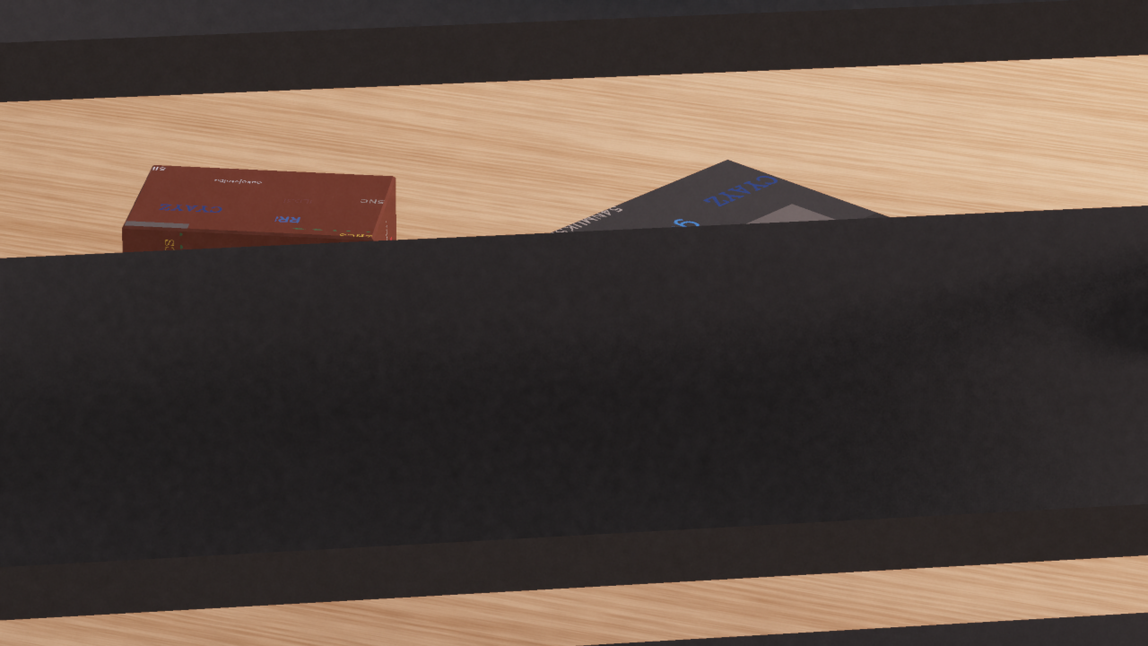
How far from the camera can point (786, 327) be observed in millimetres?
1126

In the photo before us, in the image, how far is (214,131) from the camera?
1.634m

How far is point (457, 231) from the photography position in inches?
60.94

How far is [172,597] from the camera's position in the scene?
3.311 ft

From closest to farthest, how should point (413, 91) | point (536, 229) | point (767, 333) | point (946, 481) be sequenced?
point (946, 481) < point (767, 333) < point (536, 229) < point (413, 91)

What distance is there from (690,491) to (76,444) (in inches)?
6.05

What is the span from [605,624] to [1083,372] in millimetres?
228

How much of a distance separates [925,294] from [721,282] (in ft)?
0.181

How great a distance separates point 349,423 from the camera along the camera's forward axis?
1.071 m

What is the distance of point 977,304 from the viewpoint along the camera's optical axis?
3.744 feet

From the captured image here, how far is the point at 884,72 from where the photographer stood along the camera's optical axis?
5.569 feet

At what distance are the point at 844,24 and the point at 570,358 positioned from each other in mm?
168

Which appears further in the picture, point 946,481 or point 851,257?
point 851,257

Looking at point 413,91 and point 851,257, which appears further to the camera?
point 413,91

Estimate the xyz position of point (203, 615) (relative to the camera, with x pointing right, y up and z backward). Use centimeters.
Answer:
(-11.2, -8.8, -128.2)

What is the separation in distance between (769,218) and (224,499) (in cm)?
49.9

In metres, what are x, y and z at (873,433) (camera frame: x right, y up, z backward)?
(0.075, -0.028, -1.069)

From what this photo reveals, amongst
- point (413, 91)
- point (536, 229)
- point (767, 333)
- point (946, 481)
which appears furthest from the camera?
point (413, 91)

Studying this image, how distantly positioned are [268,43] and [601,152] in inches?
26.32

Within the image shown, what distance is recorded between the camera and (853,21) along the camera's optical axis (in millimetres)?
972

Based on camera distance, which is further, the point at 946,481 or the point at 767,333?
the point at 767,333

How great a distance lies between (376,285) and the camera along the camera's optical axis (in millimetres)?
1148

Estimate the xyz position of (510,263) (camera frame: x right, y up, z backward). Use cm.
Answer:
(-1.7, 1.6, -116.3)
